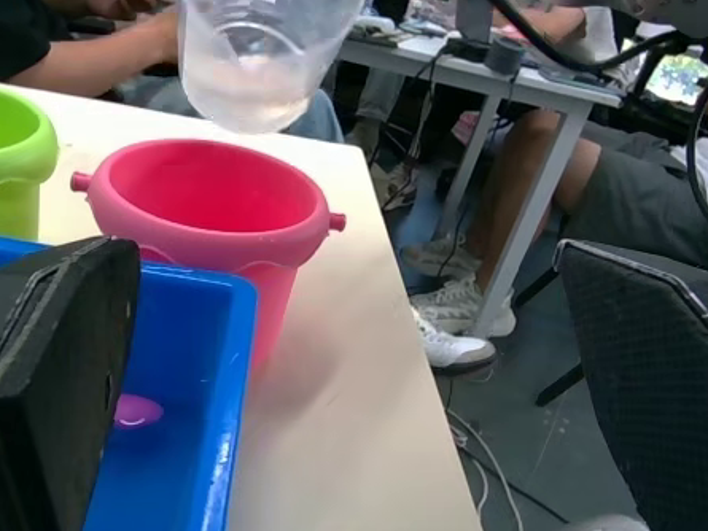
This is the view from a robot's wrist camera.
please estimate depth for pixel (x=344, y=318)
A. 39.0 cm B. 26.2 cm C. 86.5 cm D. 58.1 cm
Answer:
A.
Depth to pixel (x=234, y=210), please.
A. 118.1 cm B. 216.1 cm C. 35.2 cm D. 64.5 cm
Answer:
C.
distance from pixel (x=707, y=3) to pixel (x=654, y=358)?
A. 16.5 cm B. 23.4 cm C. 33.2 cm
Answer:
C.
